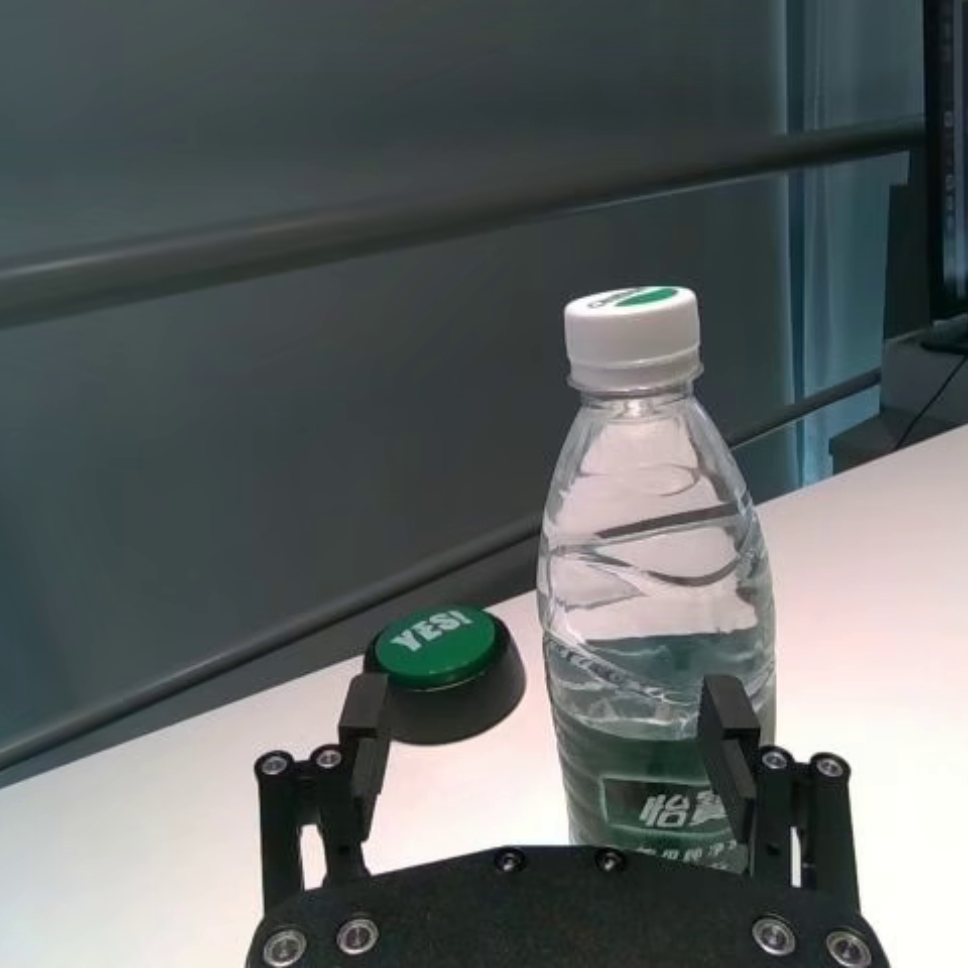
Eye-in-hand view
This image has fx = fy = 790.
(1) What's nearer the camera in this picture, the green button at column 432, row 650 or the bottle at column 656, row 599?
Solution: That's the bottle.
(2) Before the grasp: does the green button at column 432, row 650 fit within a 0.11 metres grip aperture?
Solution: yep
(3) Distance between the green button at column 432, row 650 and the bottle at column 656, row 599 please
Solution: The distance is about 23.9 centimetres.
